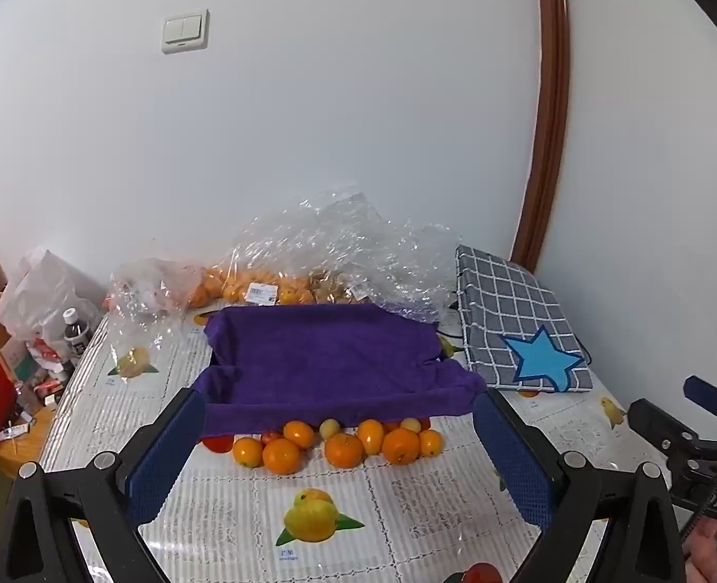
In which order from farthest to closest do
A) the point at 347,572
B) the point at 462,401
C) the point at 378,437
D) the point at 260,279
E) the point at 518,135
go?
1. the point at 518,135
2. the point at 260,279
3. the point at 462,401
4. the point at 378,437
5. the point at 347,572

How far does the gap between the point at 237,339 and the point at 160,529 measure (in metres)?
0.31

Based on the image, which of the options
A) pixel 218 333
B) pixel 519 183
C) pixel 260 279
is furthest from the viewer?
pixel 519 183

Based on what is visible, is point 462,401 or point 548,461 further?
point 462,401

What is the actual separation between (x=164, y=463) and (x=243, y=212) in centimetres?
59.3

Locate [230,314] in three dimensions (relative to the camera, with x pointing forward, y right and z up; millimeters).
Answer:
(485, -205, -36)

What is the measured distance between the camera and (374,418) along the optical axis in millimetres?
372

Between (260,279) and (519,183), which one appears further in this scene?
(519,183)

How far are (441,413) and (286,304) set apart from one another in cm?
31.7

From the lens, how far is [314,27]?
1.458 ft

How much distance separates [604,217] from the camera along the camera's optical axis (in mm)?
529

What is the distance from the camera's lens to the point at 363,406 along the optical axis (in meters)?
0.36

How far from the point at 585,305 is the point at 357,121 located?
0.63 m

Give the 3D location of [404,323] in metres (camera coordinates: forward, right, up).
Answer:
(0.528, 0.076, -0.053)

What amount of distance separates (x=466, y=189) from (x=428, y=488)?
0.62 metres

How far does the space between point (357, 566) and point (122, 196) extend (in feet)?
2.35

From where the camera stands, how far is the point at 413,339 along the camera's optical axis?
0.51m

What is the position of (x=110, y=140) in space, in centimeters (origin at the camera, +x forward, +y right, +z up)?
(44.0, -48.1, 30.3)

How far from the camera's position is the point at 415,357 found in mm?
485

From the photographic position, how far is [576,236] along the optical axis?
618 mm

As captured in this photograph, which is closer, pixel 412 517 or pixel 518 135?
pixel 412 517

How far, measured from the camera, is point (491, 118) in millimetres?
612

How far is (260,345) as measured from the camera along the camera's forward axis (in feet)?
1.55
